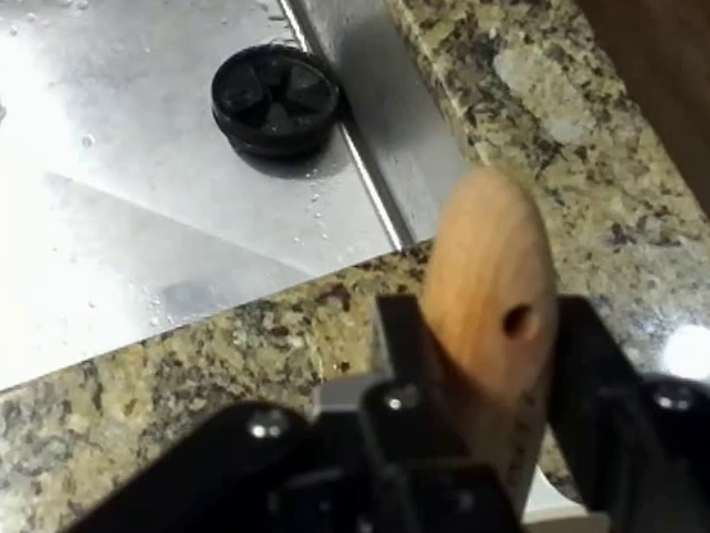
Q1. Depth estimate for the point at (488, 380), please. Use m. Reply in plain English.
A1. Looking through the camera, the point at (488, 380) is about 0.157 meters away.

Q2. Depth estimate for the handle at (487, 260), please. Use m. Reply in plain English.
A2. Looking through the camera, the handle at (487, 260) is about 0.153 meters away.

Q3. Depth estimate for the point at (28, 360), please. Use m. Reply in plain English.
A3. Looking through the camera, the point at (28, 360) is about 0.561 meters away.

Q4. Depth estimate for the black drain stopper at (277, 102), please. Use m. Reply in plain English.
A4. Looking through the camera, the black drain stopper at (277, 102) is about 0.617 meters away.

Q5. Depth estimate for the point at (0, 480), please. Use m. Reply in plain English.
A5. Looking through the camera, the point at (0, 480) is about 0.376 meters away.

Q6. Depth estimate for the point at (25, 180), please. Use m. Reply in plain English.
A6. Looking through the camera, the point at (25, 180) is about 0.610 meters away.

